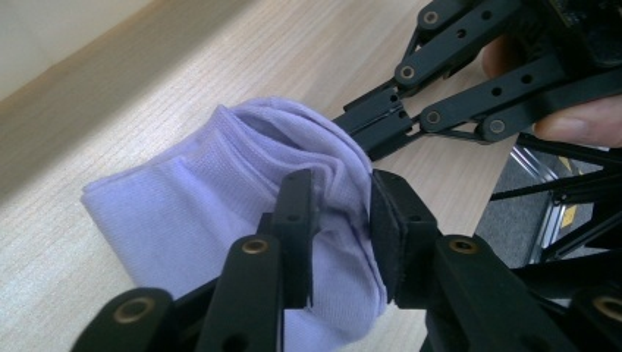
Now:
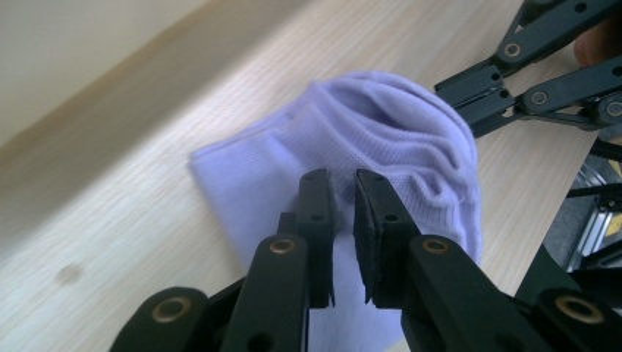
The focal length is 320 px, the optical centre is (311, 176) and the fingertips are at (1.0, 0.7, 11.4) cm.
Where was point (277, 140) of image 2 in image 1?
[185, 167]
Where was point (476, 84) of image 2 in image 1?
[377, 106]
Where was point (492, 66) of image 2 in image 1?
[391, 88]
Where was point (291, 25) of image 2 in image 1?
[201, 52]
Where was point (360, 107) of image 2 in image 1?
[266, 131]
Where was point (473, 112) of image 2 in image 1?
[376, 132]
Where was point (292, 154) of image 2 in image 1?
[200, 183]
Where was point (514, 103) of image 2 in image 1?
[412, 122]
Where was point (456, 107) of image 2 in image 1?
[361, 128]
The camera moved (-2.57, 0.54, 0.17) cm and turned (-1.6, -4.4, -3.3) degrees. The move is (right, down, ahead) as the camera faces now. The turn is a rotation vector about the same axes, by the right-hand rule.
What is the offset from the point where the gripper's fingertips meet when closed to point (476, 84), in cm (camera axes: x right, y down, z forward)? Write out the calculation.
Match in image 1: (377, 106)
Lens distortion: small
With the camera's turn undone = (377, 106) rotated by (1.6, 4.4, 3.3) degrees = (408, 100)
Disparity in x = 408 - 476 = -68 px
Pixels from centre = 408 - 311 = 97 px
Depth = (focal length * move right - pixels from centre * move ahead) / disparity = (320 * (-2.57) - 97 * 0.17) / (-68) = (-822.4 - 16.49) / (-68) = -838.89 / (-68) = 12.3 cm
Right of the camera = (x - centre x) * depth / focal length = (476 - 311) * 12.3 / 320 = 6.3 cm
Down from the camera = (y - centre y) * depth / focal length = (84 - 176) * 12.3 / 320 = -3.5 cm
From the fingertips = (right, down, depth) - fingertips = (6.3, -3.5, 12.3) - (1.0, 0.7, 11.4) = (5.3, -4.2, 0.9) cm
Would the fingertips close on that exact spot? no
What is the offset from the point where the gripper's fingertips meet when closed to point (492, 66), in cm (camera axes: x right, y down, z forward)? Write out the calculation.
Match in image 1: (391, 88)
Lens distortion: small
With the camera's turn undone = (391, 88) rotated by (1.6, 4.4, 3.3) degrees = (424, 82)
Disparity in x = 424 - 492 = -68 px
Pixels from centre = 424 - 311 = 113 px
Depth = (focal length * move right - pixels from centre * move ahead) / disparity = (320 * (-2.57) - 113 * 0.17) / (-68) = (-822.4 - 19.21) / (-68) = -841.61 / (-68) = 12.4 cm
Right of the camera = (x - centre x) * depth / focal length = (492 - 311) * 12.4 / 320 = 7.0 cm
Down from the camera = (y - centre y) * depth / focal length = (66 - 176) * 12.4 / 320 = -4.3 cm
From the fingertips = (right, down, depth) - fingertips = (7.0, -4.3, 12.4) - (1.0, 0.7, 11.4) = (6.0, -5.0, 1.0) cm
Would the fingertips close on that exact spot? no
